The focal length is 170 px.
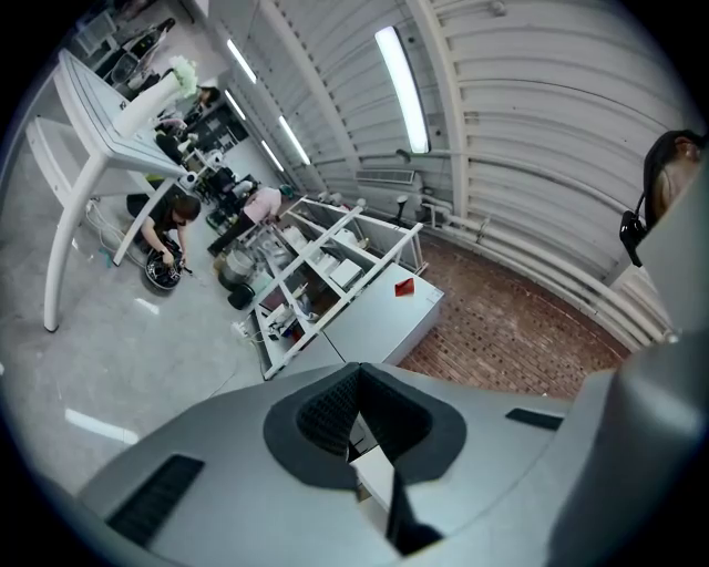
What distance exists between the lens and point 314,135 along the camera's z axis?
294.0 cm

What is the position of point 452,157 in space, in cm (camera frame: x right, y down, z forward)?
(99.4, -129.4, 137.7)

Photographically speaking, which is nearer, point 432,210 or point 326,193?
point 432,210

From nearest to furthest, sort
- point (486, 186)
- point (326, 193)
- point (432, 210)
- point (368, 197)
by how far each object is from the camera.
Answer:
point (486, 186)
point (432, 210)
point (368, 197)
point (326, 193)

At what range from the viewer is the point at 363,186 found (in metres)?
2.740

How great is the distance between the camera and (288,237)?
8.824ft

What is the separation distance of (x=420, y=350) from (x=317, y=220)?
3.249 metres

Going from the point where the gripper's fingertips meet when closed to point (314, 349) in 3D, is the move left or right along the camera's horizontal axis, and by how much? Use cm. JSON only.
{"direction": "left", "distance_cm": 35.9}

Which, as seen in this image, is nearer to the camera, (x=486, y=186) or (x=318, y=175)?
(x=486, y=186)

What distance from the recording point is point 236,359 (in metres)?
1.147

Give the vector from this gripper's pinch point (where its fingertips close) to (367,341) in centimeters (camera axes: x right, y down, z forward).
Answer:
(6.5, 38.3, 106.2)

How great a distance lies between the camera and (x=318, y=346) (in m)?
1.293

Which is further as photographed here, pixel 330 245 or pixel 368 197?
pixel 368 197

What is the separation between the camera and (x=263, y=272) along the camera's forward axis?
1.991m

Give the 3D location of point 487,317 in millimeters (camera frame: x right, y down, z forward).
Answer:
(1335, 366, 1444)

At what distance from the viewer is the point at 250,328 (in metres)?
1.702

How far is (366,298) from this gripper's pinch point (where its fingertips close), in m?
1.275

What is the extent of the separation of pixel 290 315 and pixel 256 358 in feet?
1.909

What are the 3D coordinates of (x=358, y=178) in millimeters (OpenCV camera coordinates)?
(21, -1816, 2694)

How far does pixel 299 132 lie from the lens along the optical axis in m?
3.148

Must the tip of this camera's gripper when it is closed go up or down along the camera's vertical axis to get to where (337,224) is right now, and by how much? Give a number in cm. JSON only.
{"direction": "up", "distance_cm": 81.4}

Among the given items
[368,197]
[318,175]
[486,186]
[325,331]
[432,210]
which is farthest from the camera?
[318,175]

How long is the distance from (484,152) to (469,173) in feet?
1.053

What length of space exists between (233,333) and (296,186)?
603.5cm

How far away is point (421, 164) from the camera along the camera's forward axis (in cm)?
192.7

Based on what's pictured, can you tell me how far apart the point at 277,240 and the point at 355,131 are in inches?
87.03

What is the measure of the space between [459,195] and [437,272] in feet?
3.212
